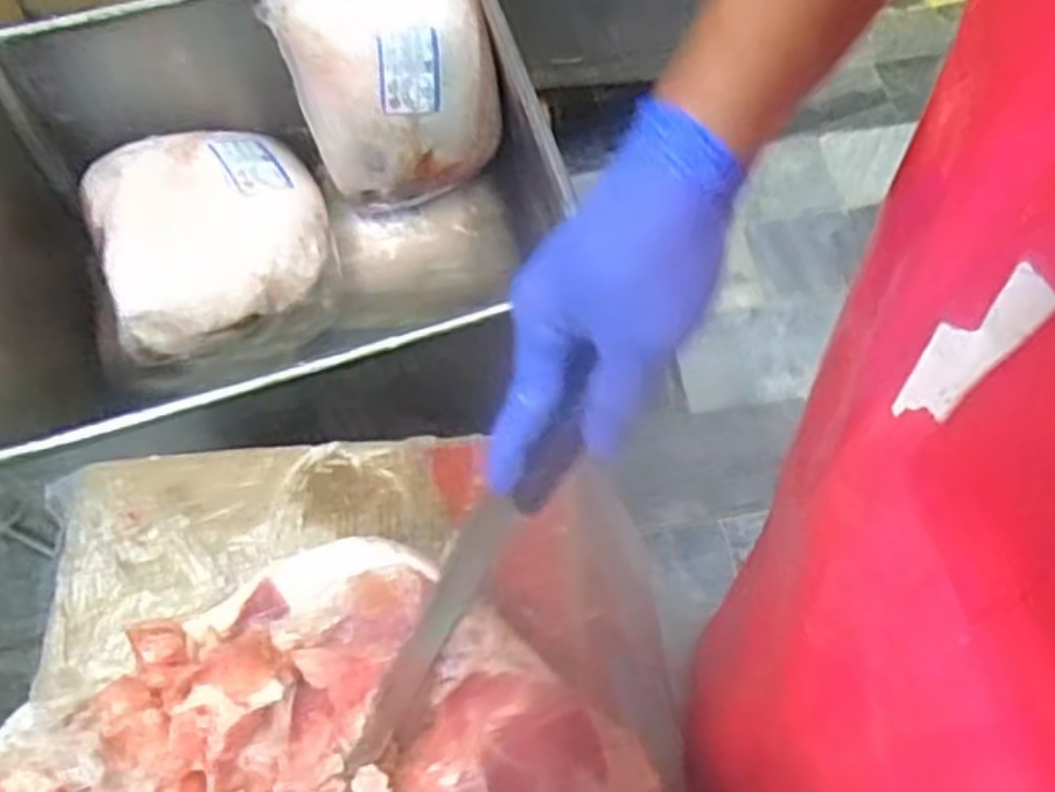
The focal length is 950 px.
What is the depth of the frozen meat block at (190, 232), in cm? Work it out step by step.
Edge pixels: (100, 268), (326, 203)
True size ~ 30.4 cm
Apparent size = sqrt((326 - 100)**2 + (268 - 203)**2) = 235 px
Distance = focal length * true size / apparent size = 950 * 30.4 / 235 = 122.9 cm
